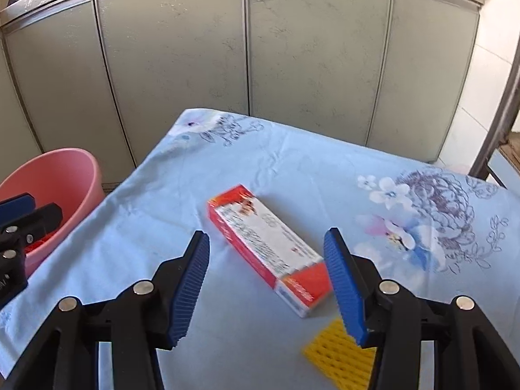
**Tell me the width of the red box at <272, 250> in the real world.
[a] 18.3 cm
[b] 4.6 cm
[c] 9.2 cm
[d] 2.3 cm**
[b] 4.6 cm

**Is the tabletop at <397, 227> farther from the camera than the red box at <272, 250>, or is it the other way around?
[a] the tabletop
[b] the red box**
[a] the tabletop

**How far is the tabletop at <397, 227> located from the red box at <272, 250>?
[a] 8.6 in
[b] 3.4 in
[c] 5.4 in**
[c] 5.4 in

